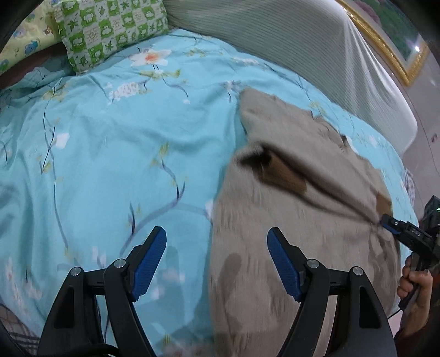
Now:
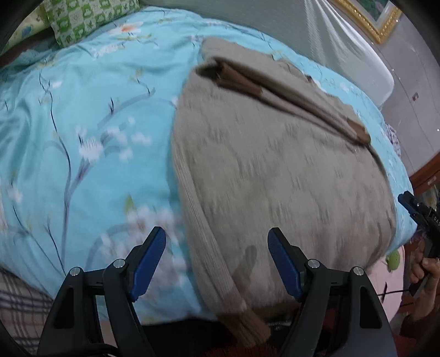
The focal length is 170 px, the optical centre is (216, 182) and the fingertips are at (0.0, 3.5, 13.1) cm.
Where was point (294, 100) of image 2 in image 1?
[335, 194]
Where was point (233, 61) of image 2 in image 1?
[282, 148]
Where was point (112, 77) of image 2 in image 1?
[129, 154]
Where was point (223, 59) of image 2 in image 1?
[272, 147]
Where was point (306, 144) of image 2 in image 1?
[336, 250]
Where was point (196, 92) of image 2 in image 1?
[236, 199]
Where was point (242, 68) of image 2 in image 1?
[289, 158]
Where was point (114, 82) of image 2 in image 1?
[132, 167]
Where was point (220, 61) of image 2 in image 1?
[267, 147]
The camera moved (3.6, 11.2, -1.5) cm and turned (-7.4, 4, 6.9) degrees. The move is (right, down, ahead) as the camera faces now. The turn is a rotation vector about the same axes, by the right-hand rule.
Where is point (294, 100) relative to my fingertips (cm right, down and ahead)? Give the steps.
In image 1: (335, 194)
Lens distortion: too large to triangulate
Depth ≈ 25.5 cm
Right of the camera ≈ 14.2 cm
Down from the camera ≈ -14.9 cm
Offset = (right, down, depth) - fingertips = (14.2, -14.9, 25.5) - (0.0, 3.5, 13.1) = (14.2, -18.4, 12.4) cm
Would closing now pinch that exact spot? no
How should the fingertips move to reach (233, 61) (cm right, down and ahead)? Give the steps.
In image 1: (282, 148)
Lens distortion: too large to triangulate
Depth ≈ 22.1 cm
Right of the camera ≈ 2.8 cm
Down from the camera ≈ -19.7 cm
Offset = (right, down, depth) - fingertips = (2.8, -19.7, 22.1) - (0.0, 3.5, 13.1) = (2.8, -23.2, 9.0) cm
Would closing now pinch that exact spot? no
